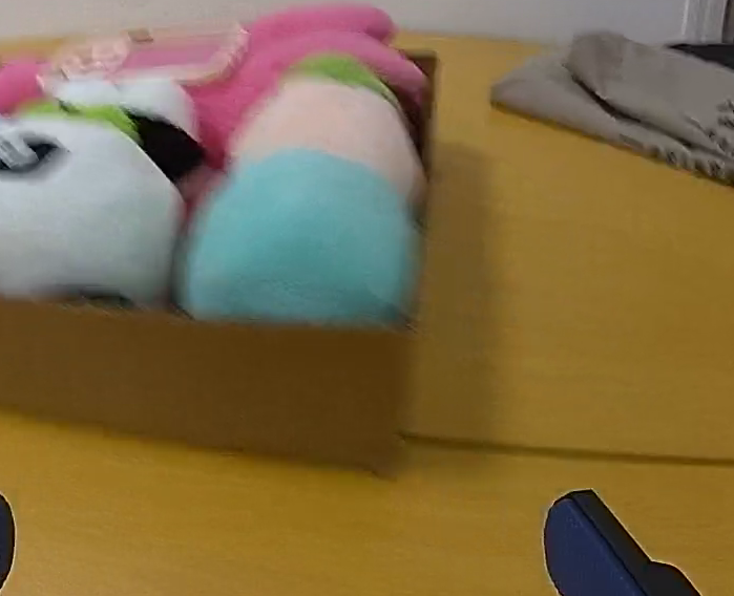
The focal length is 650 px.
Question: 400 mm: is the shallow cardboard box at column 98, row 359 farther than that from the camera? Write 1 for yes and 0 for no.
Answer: 0

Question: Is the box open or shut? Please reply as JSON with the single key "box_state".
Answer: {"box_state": "open"}

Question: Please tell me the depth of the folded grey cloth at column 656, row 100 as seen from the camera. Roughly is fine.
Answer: Close to 601 mm.

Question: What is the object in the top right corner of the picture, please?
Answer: A folded grey cloth

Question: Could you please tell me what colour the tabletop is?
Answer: The tabletop is a yellowish-brown colour.

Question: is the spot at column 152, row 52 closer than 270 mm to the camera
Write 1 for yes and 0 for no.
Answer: 0

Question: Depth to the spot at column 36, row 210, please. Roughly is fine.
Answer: Close to 233 mm.

